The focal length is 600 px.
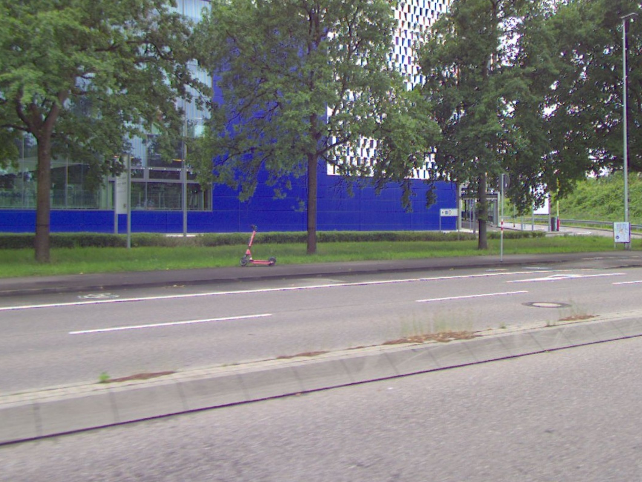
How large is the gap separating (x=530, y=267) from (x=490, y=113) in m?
9.17

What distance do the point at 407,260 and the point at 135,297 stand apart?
9.75 m

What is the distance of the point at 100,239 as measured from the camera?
2614 cm

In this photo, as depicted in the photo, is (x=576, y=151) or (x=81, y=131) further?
(x=576, y=151)

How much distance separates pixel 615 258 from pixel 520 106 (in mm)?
12458

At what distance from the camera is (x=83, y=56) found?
47.3 feet

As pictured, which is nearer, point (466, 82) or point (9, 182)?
point (466, 82)

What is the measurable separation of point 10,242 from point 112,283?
1381 centimetres

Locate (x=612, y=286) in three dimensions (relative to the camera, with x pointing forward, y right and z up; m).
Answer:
(12.32, 5.81, -0.86)

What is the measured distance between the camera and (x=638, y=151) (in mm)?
32366

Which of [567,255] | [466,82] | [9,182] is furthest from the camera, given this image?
[9,182]

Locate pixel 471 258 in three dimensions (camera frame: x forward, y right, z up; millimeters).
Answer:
(19963, 4923, -540)

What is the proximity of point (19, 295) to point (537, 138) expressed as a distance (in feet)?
80.5

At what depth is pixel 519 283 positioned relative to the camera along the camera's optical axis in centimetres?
1319

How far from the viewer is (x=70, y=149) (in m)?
19.8

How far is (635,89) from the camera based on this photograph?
2977 centimetres

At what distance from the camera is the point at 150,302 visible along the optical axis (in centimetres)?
1040

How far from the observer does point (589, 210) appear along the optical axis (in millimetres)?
81079

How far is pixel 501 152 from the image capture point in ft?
101

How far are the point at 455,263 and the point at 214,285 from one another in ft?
28.3

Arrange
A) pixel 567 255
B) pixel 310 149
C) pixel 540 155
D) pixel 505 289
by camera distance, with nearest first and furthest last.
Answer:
pixel 505 289, pixel 567 255, pixel 310 149, pixel 540 155

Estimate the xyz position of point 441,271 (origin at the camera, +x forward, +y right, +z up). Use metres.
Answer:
(16.20, 3.20, -0.76)

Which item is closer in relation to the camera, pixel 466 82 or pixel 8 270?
pixel 8 270
